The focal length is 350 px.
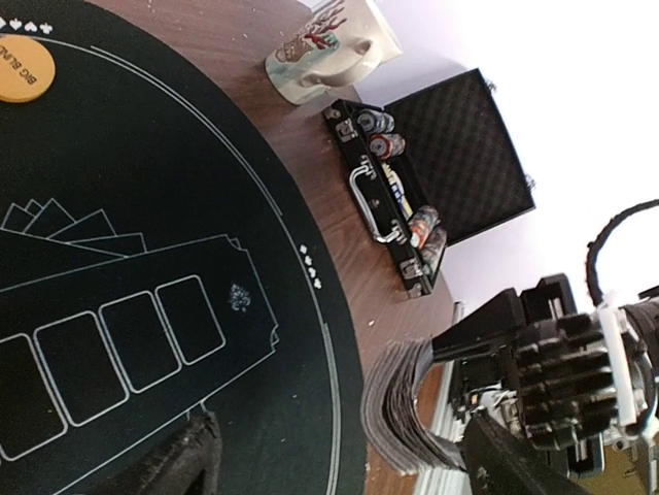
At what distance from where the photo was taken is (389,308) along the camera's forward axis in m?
0.42

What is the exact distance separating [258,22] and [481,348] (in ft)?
1.48

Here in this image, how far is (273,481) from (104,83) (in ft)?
0.90

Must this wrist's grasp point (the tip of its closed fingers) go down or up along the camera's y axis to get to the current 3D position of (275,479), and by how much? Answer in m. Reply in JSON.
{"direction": "down", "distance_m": 0.087}

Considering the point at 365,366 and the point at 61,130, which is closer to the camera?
the point at 61,130

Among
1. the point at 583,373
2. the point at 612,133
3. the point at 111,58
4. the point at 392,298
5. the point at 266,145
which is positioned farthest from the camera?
the point at 612,133

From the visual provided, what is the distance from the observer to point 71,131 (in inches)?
5.59

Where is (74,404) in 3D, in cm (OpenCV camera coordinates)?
(-11.4, 6.3, 11.0)

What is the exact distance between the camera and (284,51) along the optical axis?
0.34 metres

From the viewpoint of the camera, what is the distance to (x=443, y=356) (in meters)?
0.17

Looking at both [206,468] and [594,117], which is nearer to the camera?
[206,468]

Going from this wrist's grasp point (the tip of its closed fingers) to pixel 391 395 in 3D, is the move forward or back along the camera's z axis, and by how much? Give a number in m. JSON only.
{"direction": "forward", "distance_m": 0.028}

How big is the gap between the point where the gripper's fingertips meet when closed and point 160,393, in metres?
0.11

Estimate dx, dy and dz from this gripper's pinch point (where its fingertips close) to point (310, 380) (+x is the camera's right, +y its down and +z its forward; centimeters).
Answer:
(-2.3, 3.9, 15.6)

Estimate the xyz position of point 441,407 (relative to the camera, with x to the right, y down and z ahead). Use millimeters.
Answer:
(149, 219, 461)

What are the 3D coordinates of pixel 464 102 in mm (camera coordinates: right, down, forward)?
(237, -293, 580)

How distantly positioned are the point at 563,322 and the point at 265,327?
0.19 m

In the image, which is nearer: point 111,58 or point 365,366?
point 111,58

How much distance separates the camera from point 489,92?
56.3cm

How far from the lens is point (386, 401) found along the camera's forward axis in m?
0.12

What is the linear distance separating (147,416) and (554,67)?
784 millimetres

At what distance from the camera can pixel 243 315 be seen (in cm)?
21.7

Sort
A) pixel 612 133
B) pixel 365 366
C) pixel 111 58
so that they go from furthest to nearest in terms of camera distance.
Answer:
pixel 612 133 → pixel 365 366 → pixel 111 58

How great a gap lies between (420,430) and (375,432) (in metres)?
0.02

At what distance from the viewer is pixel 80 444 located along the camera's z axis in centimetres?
10.5

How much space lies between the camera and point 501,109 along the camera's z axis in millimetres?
592

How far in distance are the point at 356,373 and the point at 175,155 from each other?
23.6cm
